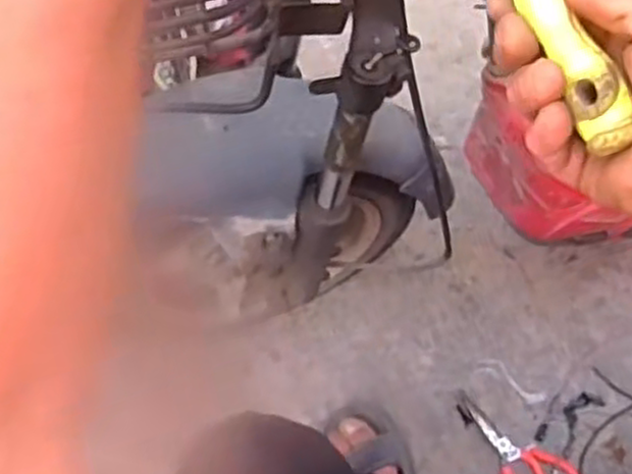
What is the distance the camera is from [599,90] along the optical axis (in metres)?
0.29

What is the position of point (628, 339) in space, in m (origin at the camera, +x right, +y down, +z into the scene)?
(0.411, 0.136, 0.979)

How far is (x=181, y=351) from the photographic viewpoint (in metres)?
0.98

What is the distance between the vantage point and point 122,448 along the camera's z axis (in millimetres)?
932

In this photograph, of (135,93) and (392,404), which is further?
(392,404)

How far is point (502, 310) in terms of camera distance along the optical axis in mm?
1015

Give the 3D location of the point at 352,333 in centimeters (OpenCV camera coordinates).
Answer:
(4.8, 12.7, 100.8)

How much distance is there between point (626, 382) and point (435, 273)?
282mm

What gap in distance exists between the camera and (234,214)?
2.207ft

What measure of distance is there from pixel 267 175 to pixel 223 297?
10.16 inches

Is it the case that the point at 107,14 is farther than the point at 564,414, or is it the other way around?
the point at 564,414

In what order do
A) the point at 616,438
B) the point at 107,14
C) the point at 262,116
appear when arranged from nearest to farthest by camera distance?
the point at 107,14 < the point at 262,116 < the point at 616,438

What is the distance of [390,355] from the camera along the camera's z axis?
3.263ft

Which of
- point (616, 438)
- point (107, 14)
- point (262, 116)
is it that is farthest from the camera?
point (616, 438)

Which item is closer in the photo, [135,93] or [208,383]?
[135,93]

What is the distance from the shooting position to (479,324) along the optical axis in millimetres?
1009

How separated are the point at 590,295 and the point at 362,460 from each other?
0.40 m

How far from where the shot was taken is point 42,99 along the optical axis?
0.807ft

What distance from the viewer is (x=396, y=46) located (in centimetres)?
53.4

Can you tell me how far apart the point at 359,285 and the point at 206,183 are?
16.14 inches

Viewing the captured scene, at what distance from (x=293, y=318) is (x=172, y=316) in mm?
157

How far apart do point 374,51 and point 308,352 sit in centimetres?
56.4

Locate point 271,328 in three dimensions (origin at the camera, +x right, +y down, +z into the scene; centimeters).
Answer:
(-5.7, 12.1, 102.2)
